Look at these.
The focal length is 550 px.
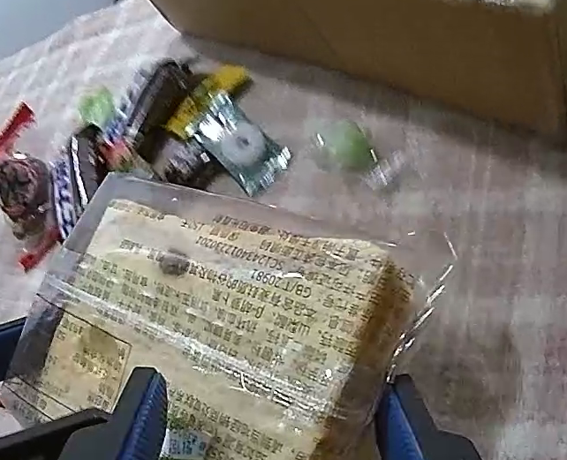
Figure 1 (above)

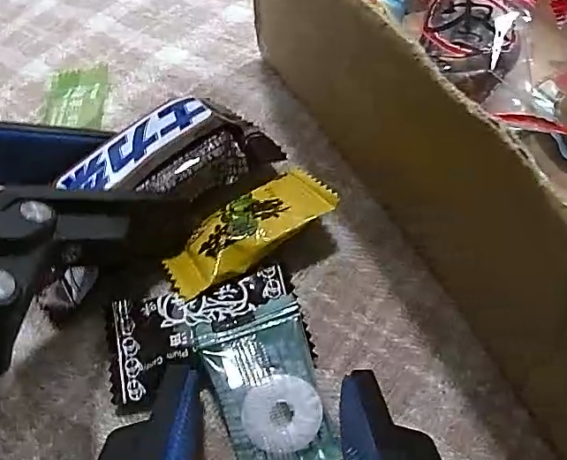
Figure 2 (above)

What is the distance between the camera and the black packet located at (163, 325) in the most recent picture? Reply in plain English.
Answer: The camera is separated from the black packet located at (163, 325) in the most recent picture by 5 inches.
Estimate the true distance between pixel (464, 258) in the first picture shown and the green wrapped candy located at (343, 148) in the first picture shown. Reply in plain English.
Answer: The Euclidean distance from pixel (464, 258) in the first picture shown to the green wrapped candy located at (343, 148) in the first picture shown measures 3 inches.
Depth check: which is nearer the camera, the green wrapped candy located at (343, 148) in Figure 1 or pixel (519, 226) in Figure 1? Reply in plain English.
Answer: Of the green wrapped candy located at (343, 148) in Figure 1 and pixel (519, 226) in Figure 1, the shallower in depth is pixel (519, 226) in Figure 1.
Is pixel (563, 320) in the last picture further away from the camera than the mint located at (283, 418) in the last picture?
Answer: No.
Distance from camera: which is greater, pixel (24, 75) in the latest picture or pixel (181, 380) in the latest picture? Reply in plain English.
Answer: Looking at pixel (24, 75) in the latest picture and pixel (181, 380) in the latest picture, the one further back is pixel (24, 75) in the latest picture.
